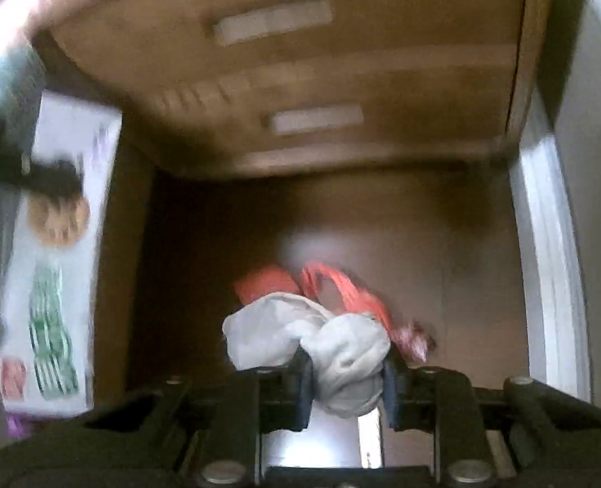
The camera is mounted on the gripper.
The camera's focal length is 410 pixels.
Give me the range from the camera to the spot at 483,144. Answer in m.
Approx. 0.517 m.
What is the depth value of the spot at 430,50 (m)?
Approx. 0.369 m.
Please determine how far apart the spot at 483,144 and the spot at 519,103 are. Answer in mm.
Approx. 99 mm.
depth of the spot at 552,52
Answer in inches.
Approx. 16.0 in.
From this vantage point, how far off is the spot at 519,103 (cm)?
Approx. 42.3 cm.
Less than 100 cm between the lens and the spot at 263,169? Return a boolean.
True
